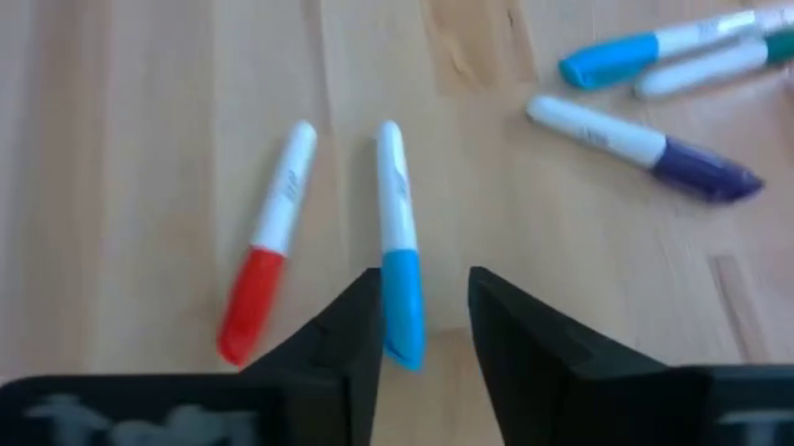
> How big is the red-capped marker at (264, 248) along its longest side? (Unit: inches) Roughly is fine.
4 inches
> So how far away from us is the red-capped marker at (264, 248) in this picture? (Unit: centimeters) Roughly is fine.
14 centimeters
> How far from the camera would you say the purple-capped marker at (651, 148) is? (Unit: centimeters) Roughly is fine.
15 centimeters
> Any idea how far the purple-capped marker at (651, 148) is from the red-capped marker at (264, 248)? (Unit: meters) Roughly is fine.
0.14 meters
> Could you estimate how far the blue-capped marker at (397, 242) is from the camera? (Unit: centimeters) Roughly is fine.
14 centimeters
